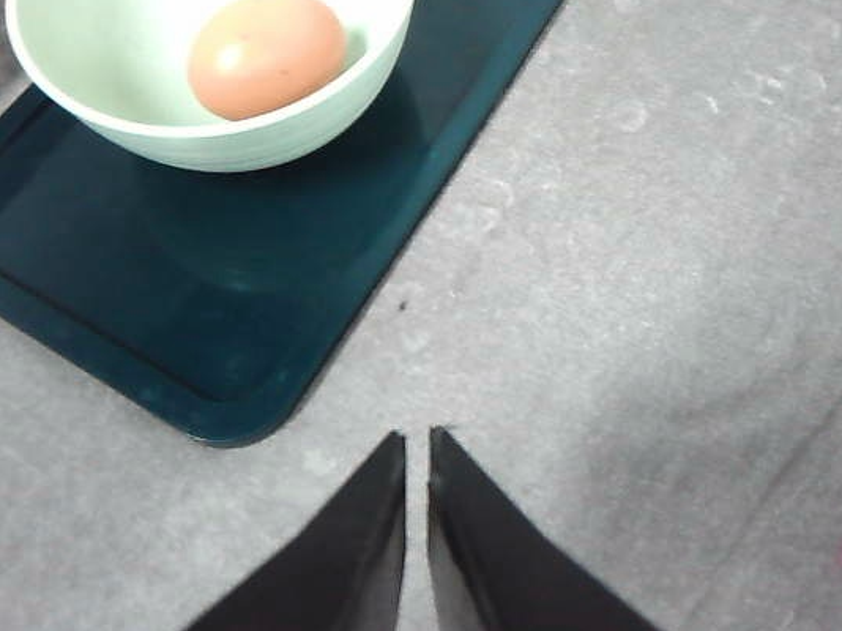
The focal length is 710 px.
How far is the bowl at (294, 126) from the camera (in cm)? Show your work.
Actual span ≈ 12.2 cm
Opposite edges: (8, 39), (404, 39)
Span in pixels = 404 - 8 = 396 px
Depth = focal length × actual span / span in pixels = 710 × 12.2 / 396 = 21.9 cm
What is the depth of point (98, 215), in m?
0.264
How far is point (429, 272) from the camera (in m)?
0.254
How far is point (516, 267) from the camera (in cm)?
25.4
